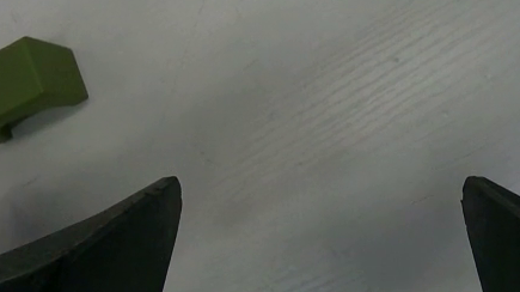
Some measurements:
<question>Looking at the gripper, is the olive block off to its left or its right?</question>
<answer>left</answer>
<question>Ignoring left-right and up-down, how far ahead of the fingers along the tool axis is the olive block (cm)? Digits only.</question>
<answer>6.7</answer>
